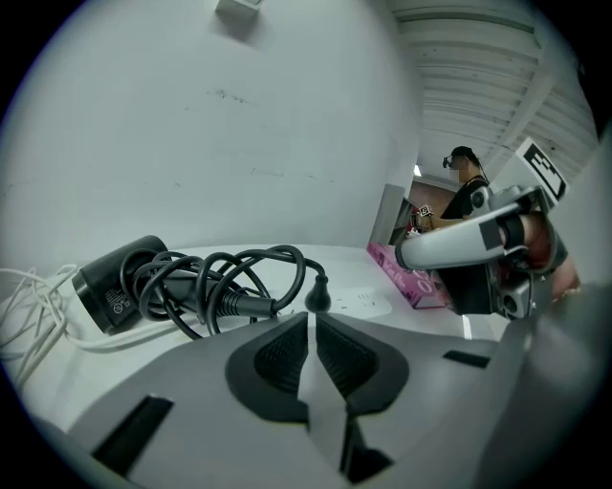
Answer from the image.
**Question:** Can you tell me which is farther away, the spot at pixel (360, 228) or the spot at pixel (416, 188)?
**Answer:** The spot at pixel (416, 188)

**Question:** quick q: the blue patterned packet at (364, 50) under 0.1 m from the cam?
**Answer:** Not in frame

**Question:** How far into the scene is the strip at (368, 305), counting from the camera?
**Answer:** 0.203 m

